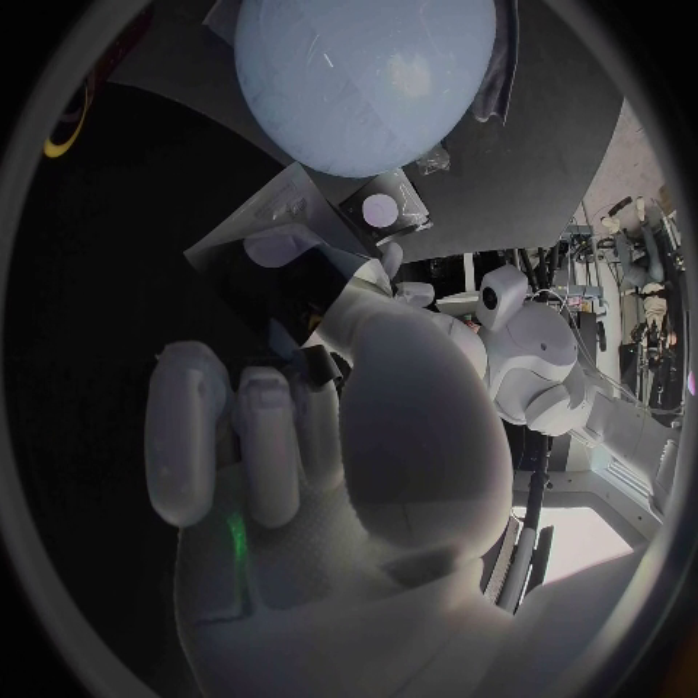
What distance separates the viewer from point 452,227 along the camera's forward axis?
43.1cm

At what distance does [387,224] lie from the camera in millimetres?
420

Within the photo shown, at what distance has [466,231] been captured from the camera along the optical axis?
0.435 m

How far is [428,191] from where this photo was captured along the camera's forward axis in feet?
1.100

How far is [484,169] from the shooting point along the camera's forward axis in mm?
248

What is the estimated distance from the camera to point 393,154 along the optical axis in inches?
3.87

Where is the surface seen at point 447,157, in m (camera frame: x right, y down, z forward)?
(0.179, -0.265, 0.250)

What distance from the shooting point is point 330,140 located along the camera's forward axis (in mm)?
91

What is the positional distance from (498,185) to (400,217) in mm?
222

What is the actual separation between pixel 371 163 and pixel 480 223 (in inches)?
18.18

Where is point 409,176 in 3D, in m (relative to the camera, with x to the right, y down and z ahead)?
(0.126, -0.265, 0.310)

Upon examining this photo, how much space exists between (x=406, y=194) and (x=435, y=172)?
0.071 m

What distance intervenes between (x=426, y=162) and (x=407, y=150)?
0.260 m

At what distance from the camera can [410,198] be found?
1.136 ft

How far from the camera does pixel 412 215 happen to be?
38.3cm

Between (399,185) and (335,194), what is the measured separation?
13.7 centimetres

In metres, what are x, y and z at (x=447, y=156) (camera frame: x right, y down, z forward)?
(0.178, -0.265, 0.247)

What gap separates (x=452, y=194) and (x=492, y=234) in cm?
20.2
